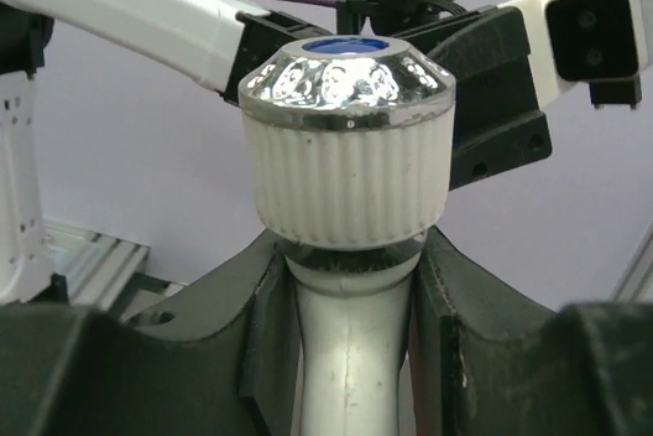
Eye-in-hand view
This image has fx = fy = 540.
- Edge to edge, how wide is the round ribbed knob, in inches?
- 1.5 inches.
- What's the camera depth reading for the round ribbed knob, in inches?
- 3.6 inches.
